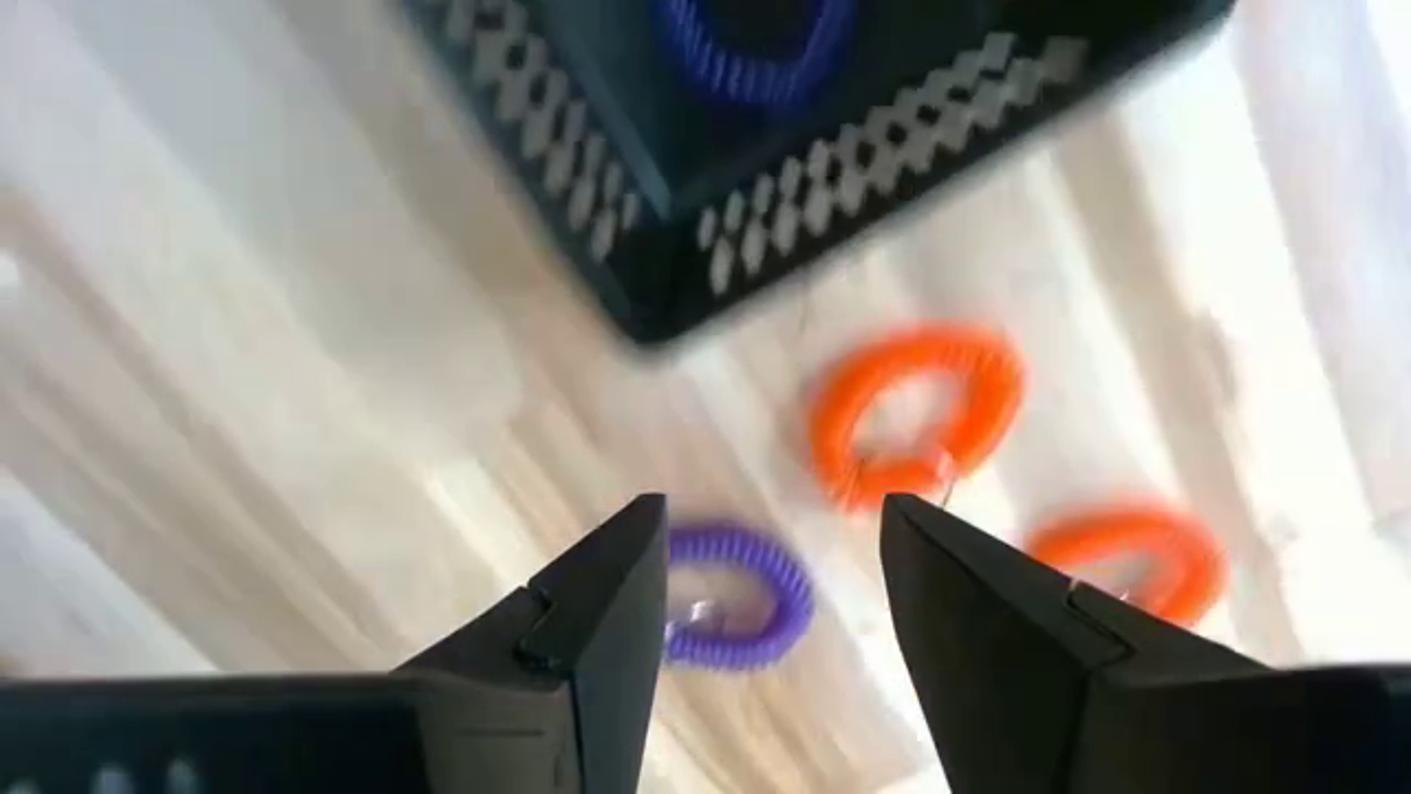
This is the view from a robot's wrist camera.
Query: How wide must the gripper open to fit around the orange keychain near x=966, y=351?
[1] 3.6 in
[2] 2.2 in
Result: 2
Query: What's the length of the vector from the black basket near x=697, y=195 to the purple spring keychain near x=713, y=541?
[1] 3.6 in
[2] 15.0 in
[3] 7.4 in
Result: 1
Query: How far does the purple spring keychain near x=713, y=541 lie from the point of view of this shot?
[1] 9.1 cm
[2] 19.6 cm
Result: 2
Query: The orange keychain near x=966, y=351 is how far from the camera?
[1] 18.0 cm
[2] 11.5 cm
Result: 1
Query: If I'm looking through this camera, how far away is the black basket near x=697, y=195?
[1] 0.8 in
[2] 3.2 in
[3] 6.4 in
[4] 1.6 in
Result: 3
